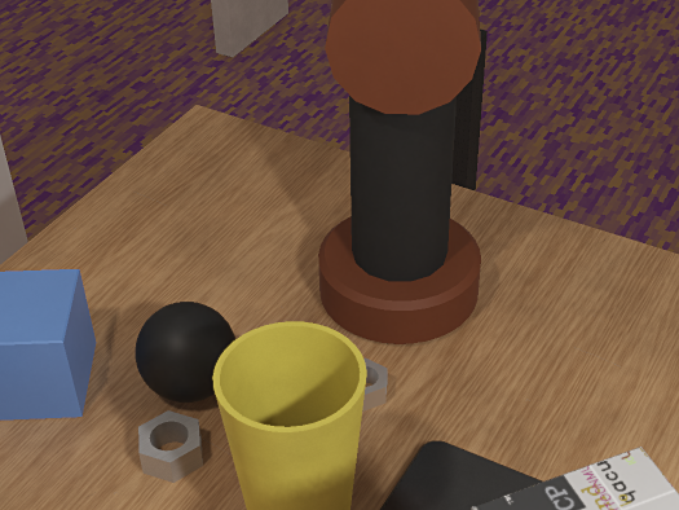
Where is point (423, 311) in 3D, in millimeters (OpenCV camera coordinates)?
(49, 33, 649)

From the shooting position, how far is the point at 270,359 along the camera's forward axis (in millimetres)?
527

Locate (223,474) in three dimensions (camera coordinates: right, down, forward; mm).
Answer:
(-62, 117, 596)

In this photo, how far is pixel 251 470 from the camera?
19.60 inches

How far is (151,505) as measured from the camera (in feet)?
1.907

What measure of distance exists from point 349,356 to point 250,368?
0.161ft

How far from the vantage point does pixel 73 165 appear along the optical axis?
2075 mm

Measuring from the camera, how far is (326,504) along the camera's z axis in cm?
51.4

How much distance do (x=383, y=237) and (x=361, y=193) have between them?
2.9cm

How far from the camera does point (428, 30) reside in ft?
1.772

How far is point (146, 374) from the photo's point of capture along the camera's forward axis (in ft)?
2.002

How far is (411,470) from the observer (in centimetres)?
58.5
